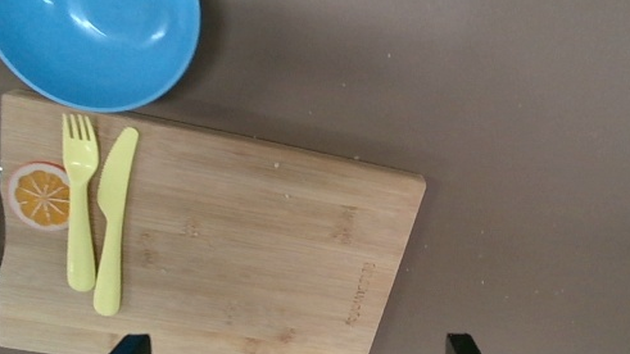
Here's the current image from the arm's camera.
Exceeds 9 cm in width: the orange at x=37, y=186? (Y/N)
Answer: N
